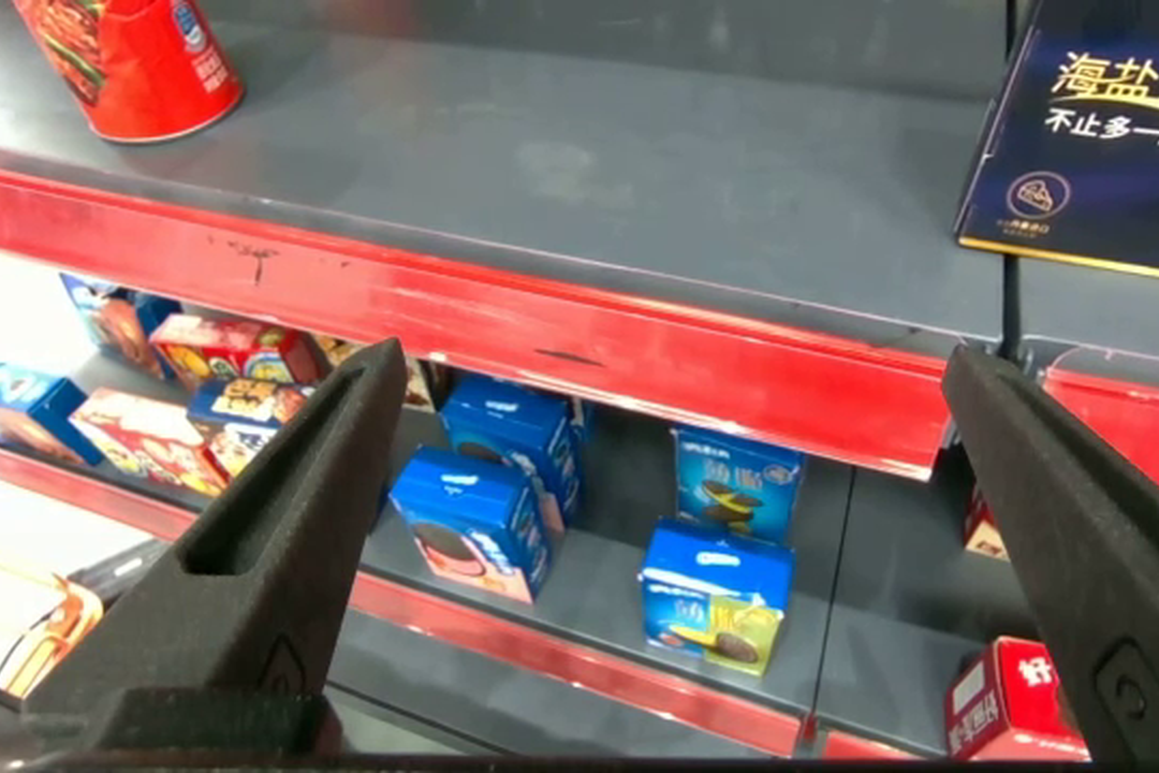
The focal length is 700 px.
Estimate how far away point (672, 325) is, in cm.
25.1
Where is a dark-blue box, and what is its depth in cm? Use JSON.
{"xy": [715, 576], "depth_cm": 49.5}
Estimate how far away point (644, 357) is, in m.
0.262
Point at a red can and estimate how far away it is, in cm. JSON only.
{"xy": [134, 52], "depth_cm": 29.4}
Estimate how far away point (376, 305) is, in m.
0.289
